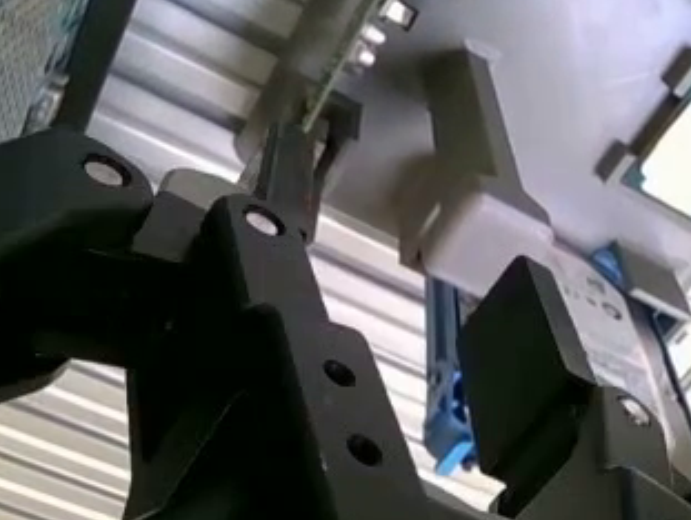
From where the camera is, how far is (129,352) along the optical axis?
0.109 metres

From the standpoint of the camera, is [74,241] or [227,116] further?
[227,116]

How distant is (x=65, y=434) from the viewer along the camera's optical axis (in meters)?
0.478

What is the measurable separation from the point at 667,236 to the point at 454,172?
15.7 centimetres

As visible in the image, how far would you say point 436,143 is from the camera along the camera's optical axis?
12.50 inches

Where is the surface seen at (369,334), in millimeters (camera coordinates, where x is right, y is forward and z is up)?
(12, 434, -37)

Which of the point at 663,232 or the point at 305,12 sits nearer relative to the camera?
the point at 305,12

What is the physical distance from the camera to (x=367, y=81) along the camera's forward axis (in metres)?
0.359

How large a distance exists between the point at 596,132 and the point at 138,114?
0.636 ft

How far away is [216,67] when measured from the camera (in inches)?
14.39

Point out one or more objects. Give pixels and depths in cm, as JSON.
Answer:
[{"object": "hard drive", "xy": [441, 396], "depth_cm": 26.9}]

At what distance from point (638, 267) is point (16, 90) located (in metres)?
0.261

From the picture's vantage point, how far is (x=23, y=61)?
0.907 feet

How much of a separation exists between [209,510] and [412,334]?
362mm

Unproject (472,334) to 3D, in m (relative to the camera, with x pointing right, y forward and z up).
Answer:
(0.022, 0.151, -0.013)

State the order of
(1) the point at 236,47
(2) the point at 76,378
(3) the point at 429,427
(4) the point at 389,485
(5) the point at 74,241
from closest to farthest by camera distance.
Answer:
(4) the point at 389,485
(5) the point at 74,241
(3) the point at 429,427
(1) the point at 236,47
(2) the point at 76,378

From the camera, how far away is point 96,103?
1.227ft

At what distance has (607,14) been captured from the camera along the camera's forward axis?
34.1 centimetres
